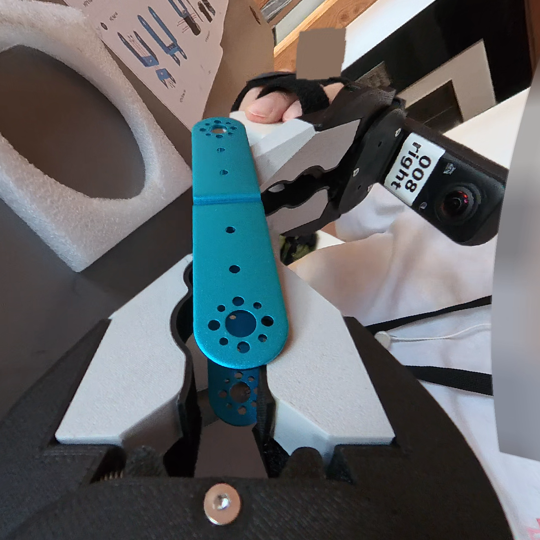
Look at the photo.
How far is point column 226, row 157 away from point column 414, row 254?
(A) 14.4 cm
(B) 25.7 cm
B
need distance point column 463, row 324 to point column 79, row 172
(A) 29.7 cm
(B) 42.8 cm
A
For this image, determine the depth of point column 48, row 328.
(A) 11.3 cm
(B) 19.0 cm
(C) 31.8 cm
A
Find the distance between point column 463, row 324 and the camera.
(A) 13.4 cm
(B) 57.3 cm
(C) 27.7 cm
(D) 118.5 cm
C
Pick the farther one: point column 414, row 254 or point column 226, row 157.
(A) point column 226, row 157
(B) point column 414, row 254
B
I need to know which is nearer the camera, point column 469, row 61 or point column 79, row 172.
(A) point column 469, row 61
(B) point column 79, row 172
B
